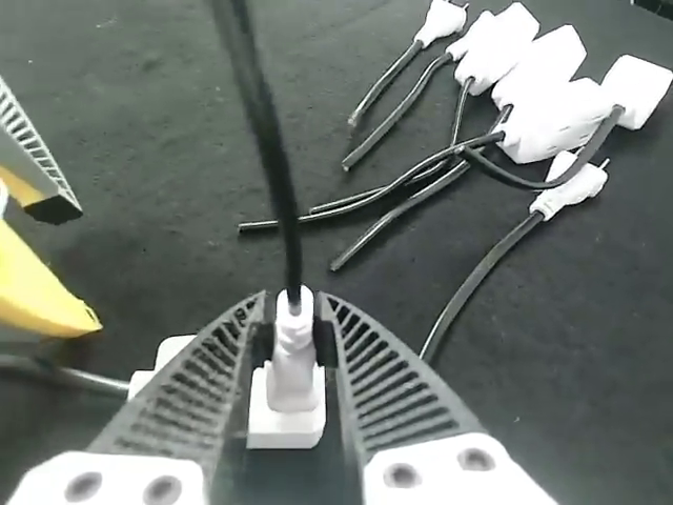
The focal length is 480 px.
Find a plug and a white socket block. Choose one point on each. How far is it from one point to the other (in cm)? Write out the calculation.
Plug: at (636, 83), depth ≈ 24.7 cm
White socket block: at (554, 57), depth ≈ 24.4 cm
Offset across the image ≈ 4.6 cm
Depth offset = 24.7 − 24.4 = 0.3 cm
Straight-line distance = √(offset across the image² + depth offset²) = √(4.6² + 0.3²) = 4.6 cm
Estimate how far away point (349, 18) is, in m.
0.308
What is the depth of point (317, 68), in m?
0.272
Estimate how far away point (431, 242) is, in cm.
20.0
